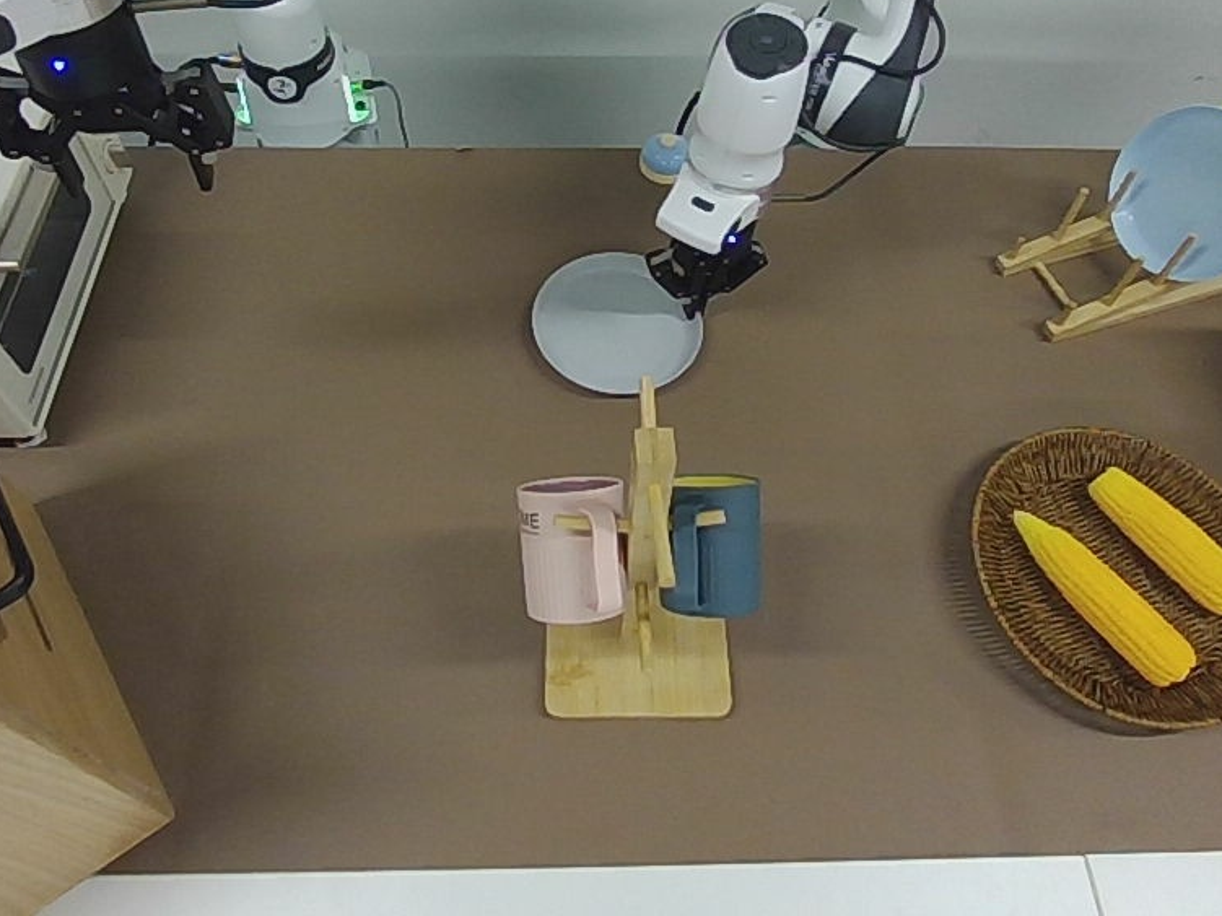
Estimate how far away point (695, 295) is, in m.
1.058
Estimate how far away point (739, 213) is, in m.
0.903
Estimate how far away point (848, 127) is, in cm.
89.2
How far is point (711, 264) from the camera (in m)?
1.027
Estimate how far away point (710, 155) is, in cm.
88.7
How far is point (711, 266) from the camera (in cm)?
102.7
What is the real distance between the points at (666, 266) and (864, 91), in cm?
26.2
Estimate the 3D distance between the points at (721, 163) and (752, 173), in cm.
2.9
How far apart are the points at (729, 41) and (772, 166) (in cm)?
12.6
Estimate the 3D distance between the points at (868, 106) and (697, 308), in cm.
30.1
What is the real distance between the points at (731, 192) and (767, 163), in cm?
4.1
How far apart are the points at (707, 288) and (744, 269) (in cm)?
4.4
